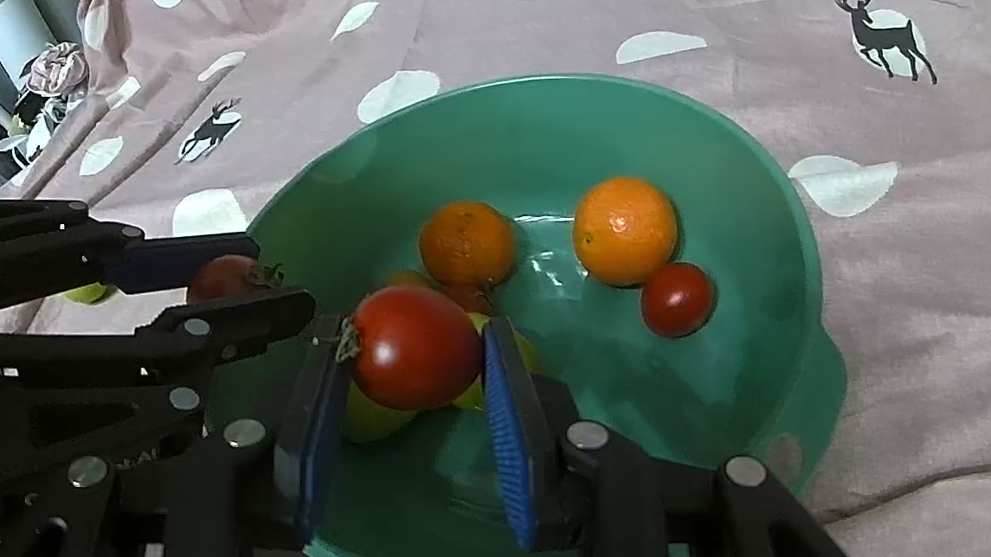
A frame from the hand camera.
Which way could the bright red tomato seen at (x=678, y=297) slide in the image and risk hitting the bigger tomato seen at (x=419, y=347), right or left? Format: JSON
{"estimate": "left"}
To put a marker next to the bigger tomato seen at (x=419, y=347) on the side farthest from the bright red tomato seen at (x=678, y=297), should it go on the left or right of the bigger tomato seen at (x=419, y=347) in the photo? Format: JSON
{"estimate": "left"}
